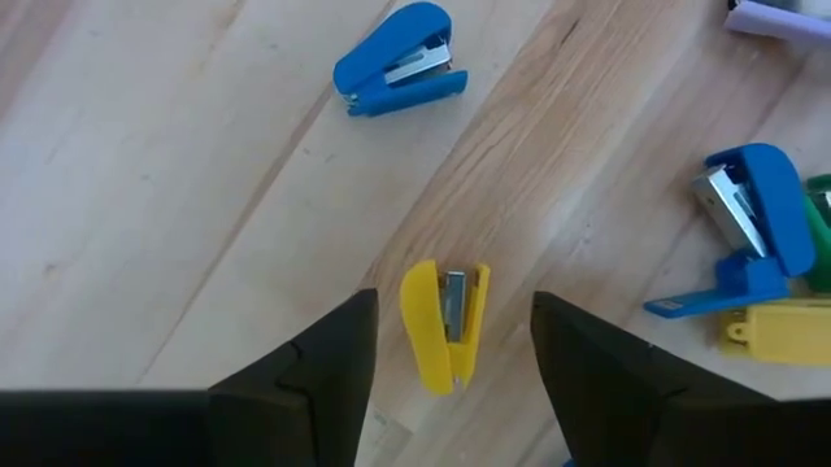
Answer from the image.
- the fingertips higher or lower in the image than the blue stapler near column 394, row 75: lower
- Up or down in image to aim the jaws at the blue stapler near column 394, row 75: up
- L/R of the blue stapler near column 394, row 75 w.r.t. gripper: left
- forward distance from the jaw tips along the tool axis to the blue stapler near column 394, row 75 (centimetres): 4
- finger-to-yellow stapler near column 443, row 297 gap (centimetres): 2
